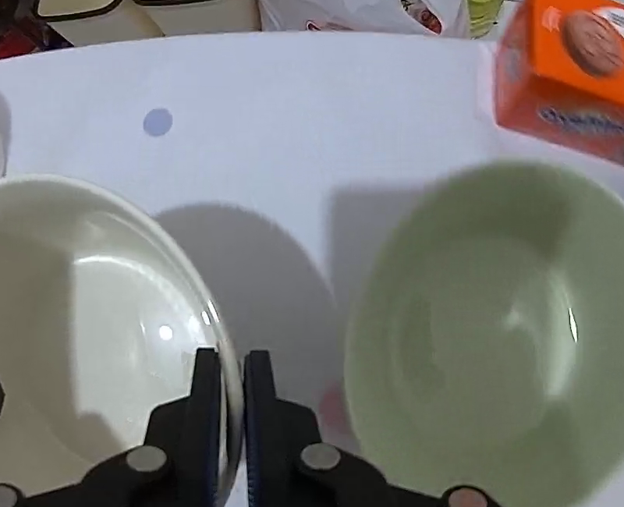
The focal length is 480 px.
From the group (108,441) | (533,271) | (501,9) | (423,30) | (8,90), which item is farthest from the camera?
(501,9)

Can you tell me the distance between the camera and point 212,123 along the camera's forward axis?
216mm

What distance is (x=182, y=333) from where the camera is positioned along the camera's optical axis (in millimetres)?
145

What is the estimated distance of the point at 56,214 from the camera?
12.2 centimetres

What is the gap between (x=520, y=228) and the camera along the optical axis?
171mm

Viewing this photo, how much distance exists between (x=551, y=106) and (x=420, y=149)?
63 mm

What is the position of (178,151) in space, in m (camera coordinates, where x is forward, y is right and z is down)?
(0.217, -0.062, -0.048)

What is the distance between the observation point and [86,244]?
141mm

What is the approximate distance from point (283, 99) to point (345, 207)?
58 mm

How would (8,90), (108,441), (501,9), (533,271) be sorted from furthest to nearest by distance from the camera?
(501,9)
(8,90)
(533,271)
(108,441)

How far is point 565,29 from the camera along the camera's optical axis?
0.148 meters

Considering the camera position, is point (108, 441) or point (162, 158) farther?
point (162, 158)

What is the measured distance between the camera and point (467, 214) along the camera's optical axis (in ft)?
0.532

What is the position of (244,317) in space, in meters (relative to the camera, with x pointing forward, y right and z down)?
(0.205, -0.029, 0.028)

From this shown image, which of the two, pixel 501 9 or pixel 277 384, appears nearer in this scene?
pixel 277 384

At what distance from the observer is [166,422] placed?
8.3cm

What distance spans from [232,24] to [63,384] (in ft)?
2.697

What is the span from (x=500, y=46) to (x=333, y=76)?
8.2 centimetres

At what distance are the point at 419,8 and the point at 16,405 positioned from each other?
68.7 cm

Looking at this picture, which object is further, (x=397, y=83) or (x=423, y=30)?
(x=423, y=30)

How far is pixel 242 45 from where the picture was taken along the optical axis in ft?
0.721

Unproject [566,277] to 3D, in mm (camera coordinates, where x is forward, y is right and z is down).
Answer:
(177, 106, 10)

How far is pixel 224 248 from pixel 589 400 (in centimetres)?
16.9
